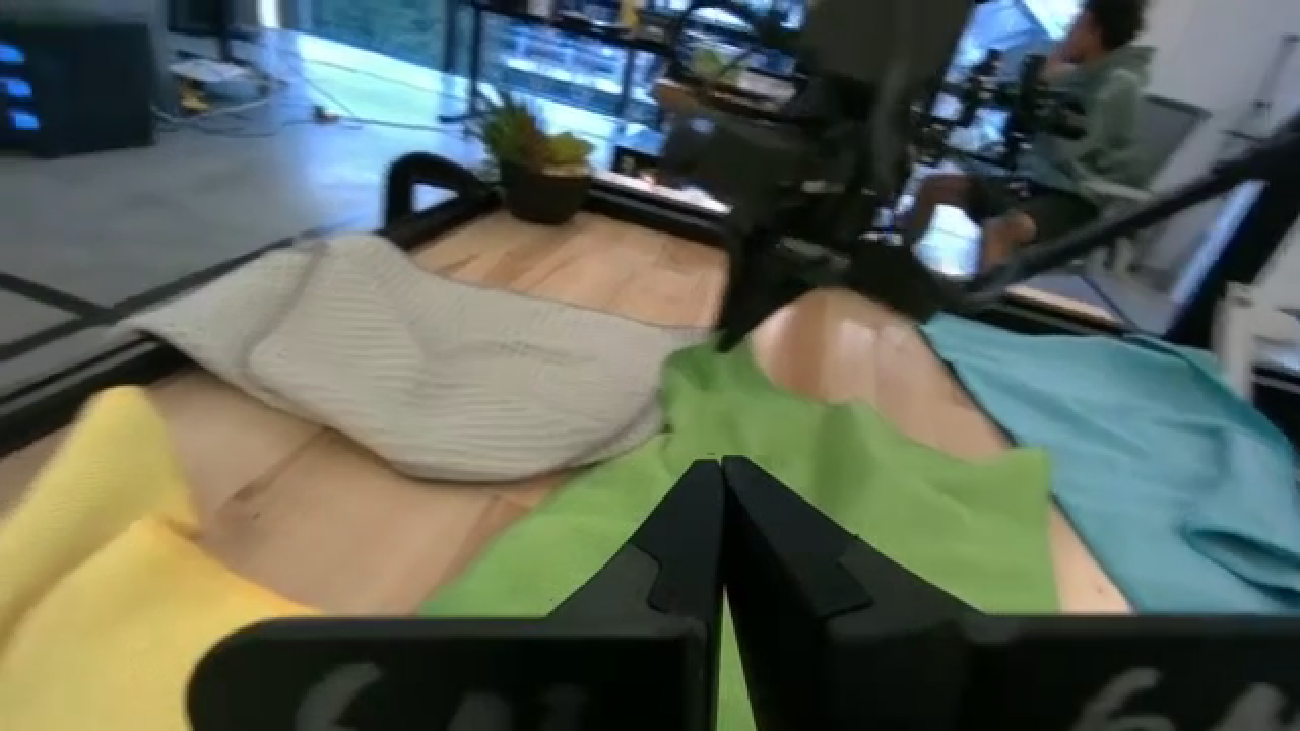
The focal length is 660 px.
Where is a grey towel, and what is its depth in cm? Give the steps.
Location: (490, 384)
Opposite edges: (187, 296), (656, 431)
Apparent size = √((656 − 187)² + (431 − 296)²) = 488 px
Physical size ≈ 28.4 cm
Depth = focal length × physical size / apparent size = 660 × 28.4 / 488 = 38.4 cm
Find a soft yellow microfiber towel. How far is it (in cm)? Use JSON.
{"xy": [118, 600], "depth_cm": 22.6}
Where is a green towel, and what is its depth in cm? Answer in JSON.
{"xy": [949, 514], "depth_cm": 39.3}
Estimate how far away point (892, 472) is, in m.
0.41
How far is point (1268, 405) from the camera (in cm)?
61.3
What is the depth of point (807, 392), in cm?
48.8
